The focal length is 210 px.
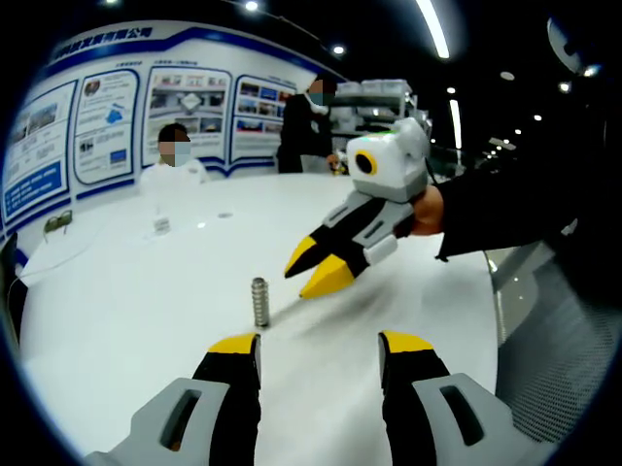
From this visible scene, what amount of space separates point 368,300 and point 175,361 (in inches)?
9.04

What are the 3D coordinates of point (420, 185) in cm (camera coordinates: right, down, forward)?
(10.7, -5.4, 18.8)

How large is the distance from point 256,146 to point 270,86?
0.82 meters

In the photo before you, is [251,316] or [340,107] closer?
[251,316]

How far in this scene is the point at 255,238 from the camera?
381 millimetres

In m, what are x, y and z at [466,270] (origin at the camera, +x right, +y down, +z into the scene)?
(0.298, 0.064, 0.328)

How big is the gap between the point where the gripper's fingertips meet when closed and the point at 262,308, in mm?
85

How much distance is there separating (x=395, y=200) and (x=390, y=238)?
44mm

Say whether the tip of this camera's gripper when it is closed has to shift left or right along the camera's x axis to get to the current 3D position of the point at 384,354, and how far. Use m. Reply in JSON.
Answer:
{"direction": "right", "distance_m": 0.030}

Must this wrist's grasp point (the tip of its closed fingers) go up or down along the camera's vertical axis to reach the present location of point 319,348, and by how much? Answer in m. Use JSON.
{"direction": "down", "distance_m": 0.046}

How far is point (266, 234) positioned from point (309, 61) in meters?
3.22

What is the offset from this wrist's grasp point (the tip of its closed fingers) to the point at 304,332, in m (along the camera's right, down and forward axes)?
(-0.015, 0.037, 0.078)

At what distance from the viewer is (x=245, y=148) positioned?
2176 millimetres

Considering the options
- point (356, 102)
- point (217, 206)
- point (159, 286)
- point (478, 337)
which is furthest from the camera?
point (356, 102)

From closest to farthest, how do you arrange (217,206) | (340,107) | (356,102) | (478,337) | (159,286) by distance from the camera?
(478,337) → (159,286) → (217,206) → (356,102) → (340,107)

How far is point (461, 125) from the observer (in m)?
3.16

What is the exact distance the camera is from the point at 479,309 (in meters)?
0.22

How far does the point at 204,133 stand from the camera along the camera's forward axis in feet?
5.65

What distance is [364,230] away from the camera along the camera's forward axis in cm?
18.9

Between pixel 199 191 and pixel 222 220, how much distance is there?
395 mm

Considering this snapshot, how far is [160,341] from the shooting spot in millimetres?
144

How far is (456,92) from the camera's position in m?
2.64

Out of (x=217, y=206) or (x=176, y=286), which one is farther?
(x=217, y=206)

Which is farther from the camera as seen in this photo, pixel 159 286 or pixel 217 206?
pixel 217 206

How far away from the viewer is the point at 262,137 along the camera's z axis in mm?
2301

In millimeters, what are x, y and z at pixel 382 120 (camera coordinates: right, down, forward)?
(1280, -2260, 3369)

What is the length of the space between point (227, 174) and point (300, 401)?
2414 mm
